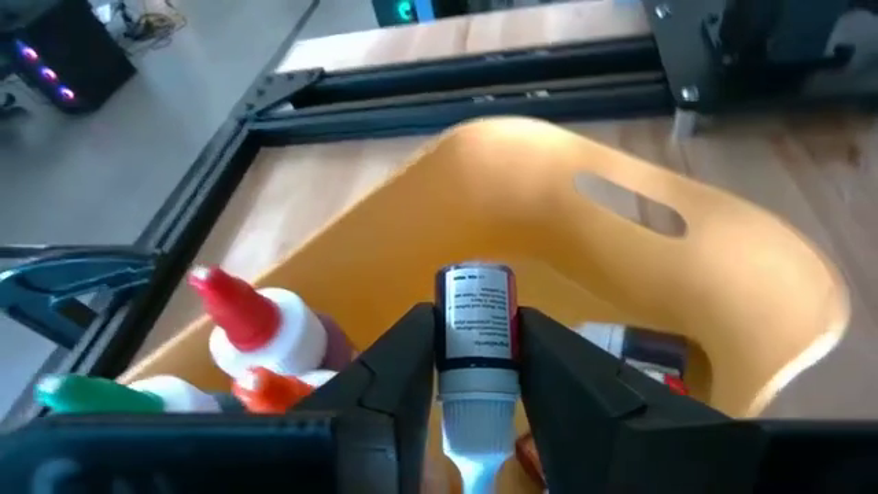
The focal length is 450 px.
Sharing only one half of the picture, left or right, which half would mostly leave out the orange bin at x=730, y=283?
left
Pulling the bottle at x=72, y=393 to centre it in the picture: is the trailing edge its left or right side?
left
